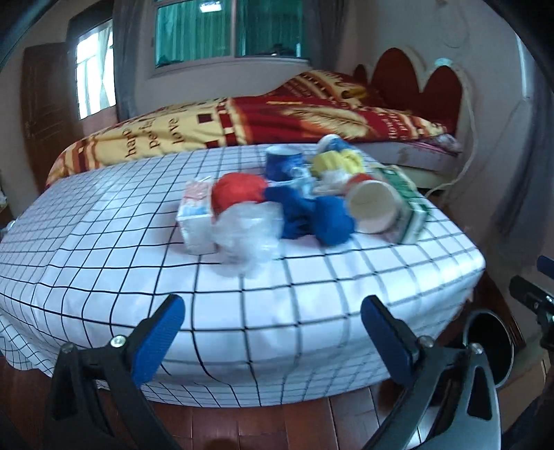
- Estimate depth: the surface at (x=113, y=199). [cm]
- 34cm
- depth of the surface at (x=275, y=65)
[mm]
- 1513mm
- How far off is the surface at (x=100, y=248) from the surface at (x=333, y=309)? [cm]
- 31cm
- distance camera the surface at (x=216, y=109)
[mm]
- 588mm
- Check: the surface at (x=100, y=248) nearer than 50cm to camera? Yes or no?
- yes
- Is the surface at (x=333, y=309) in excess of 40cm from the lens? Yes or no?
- no
